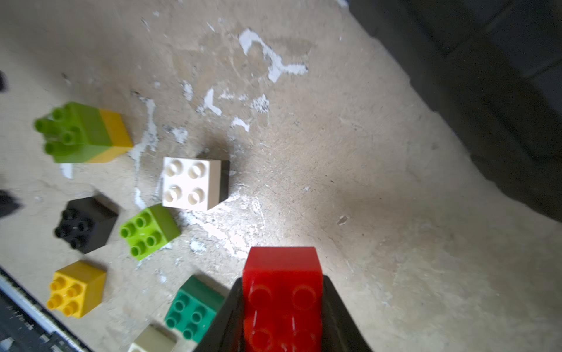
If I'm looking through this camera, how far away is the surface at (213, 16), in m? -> 0.161
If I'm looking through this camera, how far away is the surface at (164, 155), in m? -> 0.174
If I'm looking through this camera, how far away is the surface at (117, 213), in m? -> 0.183
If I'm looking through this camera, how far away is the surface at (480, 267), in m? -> 0.155
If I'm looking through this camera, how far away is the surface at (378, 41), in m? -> 0.150
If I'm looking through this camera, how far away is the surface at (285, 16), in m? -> 0.156
